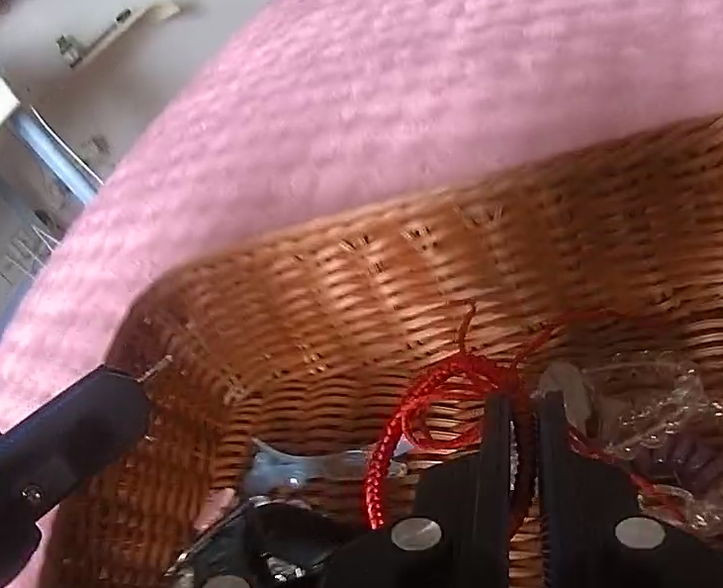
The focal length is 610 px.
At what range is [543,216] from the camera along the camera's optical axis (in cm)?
18.5

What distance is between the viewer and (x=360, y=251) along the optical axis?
219mm

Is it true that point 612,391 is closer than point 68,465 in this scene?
No

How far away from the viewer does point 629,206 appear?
17.1 centimetres

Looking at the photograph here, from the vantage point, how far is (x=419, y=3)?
48.6 centimetres

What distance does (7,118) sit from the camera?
1.045 meters

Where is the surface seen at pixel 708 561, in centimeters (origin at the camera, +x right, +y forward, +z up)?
(4.3, 6.5, -3.6)

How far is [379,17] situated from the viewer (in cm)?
50.6

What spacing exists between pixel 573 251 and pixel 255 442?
0.434 feet

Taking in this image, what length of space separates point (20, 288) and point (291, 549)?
1.638 metres

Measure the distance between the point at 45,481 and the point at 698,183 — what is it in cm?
19.5

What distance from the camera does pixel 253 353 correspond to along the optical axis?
26.8 cm

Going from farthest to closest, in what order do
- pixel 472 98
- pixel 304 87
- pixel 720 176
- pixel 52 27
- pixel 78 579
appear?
pixel 52 27
pixel 304 87
pixel 472 98
pixel 78 579
pixel 720 176

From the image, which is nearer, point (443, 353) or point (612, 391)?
point (612, 391)

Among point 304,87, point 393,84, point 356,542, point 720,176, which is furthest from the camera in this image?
point 304,87

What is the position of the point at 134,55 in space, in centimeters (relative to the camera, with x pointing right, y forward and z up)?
(-75.2, 172.4, 71.1)

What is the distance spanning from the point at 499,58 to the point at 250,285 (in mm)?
220

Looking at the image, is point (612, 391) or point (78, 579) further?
point (78, 579)

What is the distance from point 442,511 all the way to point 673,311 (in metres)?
0.133

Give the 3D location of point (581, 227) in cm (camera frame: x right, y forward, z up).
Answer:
(6.8, 18.2, 2.1)

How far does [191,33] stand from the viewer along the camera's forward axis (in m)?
1.855

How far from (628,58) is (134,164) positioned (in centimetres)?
49.7

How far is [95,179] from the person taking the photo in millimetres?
1188
